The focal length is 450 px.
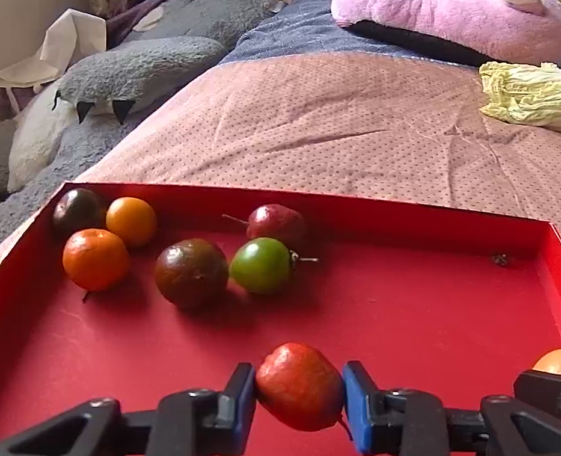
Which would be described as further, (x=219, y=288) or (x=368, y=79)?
(x=368, y=79)

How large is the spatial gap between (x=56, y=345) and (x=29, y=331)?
0.074ft

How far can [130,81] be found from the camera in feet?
2.490

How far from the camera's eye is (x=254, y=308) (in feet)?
0.803

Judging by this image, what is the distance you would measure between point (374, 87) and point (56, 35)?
2.893 ft

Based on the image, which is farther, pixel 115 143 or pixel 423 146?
pixel 115 143

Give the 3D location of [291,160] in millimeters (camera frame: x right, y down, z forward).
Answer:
(9, -54, 359)

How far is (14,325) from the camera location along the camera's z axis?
0.225 meters

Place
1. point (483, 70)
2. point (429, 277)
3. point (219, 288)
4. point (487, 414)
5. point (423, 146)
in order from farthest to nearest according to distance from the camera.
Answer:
point (483, 70), point (423, 146), point (429, 277), point (219, 288), point (487, 414)

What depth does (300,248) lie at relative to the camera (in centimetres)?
27.2

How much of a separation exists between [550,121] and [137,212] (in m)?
0.430

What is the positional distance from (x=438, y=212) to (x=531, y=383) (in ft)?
0.473

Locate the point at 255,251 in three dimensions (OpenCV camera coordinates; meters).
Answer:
(-0.013, 0.013, 0.242)

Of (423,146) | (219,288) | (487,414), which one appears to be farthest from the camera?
(423,146)

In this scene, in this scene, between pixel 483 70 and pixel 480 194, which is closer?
pixel 480 194

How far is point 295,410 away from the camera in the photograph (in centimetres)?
13.5

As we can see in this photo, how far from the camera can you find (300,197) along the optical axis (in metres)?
0.278

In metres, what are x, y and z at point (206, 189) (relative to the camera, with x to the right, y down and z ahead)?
(-0.047, -0.024, 0.280)

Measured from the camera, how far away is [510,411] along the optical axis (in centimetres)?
8.4

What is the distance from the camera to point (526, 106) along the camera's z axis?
42.8 centimetres

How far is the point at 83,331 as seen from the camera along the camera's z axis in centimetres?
22.8

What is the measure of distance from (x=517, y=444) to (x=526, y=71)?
0.485 meters
